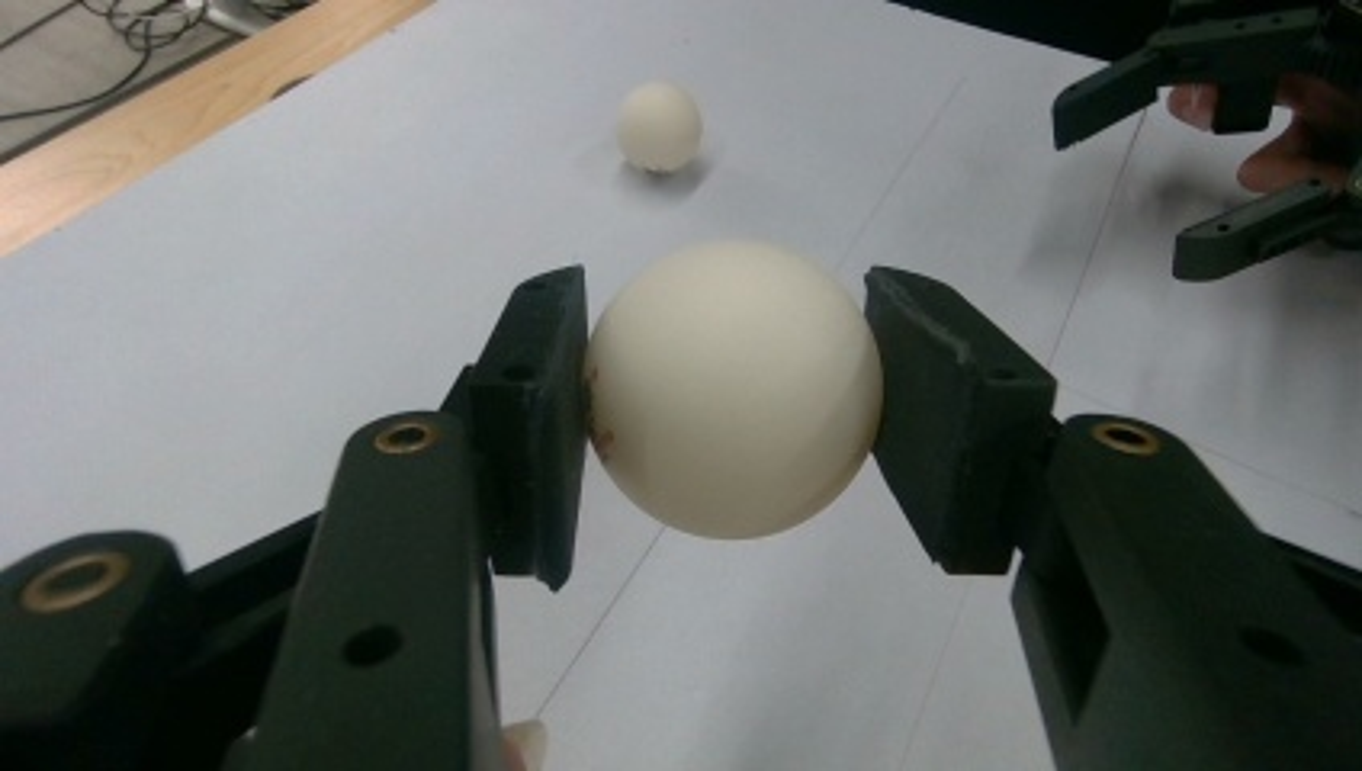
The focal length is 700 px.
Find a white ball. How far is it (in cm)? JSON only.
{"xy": [660, 130], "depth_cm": 30.5}
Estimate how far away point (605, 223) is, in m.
0.31
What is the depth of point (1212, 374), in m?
0.27
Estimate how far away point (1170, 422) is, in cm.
25.7
